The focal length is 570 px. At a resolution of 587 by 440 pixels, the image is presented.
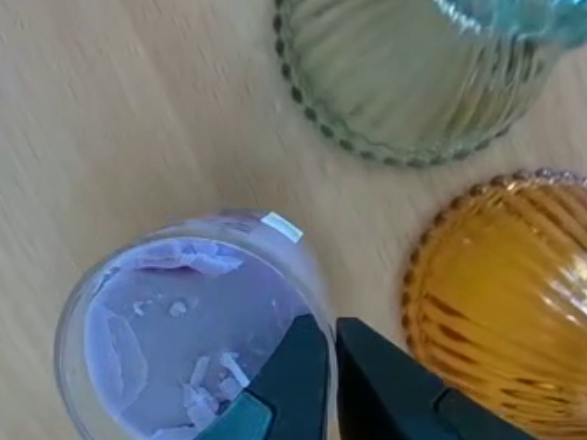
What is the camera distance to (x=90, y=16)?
0.15m

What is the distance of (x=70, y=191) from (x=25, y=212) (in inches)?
0.56

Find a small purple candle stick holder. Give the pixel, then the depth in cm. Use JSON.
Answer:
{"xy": [169, 360], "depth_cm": 11.5}

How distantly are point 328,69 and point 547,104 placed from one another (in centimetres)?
7.7

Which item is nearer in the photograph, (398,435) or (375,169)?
(398,435)

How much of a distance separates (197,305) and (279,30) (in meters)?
0.08

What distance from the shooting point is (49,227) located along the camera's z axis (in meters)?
0.16

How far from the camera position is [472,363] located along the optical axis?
14.4cm

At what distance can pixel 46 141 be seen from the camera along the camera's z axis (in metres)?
0.16

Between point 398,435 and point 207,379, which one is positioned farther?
point 207,379

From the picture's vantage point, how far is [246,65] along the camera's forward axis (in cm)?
15.7

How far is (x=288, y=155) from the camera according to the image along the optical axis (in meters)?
0.16

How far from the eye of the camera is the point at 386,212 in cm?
16.2

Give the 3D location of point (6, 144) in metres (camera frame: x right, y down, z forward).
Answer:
(-0.079, -0.021, 0.155)

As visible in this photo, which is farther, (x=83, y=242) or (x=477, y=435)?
(x=83, y=242)

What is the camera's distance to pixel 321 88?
152 mm

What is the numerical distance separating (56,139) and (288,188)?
6.5 centimetres

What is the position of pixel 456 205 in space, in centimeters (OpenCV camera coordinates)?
(4.7, -0.4, 16.6)
